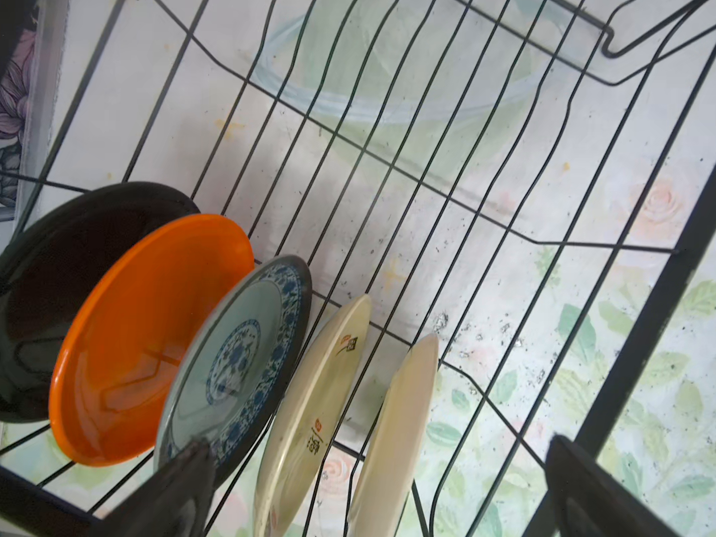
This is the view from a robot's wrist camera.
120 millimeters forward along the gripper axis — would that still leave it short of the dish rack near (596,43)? Yes.
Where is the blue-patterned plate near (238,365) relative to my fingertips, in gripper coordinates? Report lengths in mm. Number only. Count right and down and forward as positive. -87, 58, 102
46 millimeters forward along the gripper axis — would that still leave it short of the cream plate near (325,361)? Yes.
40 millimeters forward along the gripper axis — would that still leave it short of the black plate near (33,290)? Yes.
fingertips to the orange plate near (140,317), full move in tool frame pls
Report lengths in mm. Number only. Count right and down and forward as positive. -133, 22, 98
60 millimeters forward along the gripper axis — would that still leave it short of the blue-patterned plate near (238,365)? Yes.
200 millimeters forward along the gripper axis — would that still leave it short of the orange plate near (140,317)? No.
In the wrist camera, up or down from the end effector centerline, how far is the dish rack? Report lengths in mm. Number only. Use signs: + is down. -117
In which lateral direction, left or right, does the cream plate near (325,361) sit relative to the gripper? left
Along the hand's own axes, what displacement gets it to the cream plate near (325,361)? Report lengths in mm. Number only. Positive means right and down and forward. -27, 31, 74
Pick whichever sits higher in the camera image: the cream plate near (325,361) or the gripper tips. The cream plate near (325,361).
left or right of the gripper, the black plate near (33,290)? left
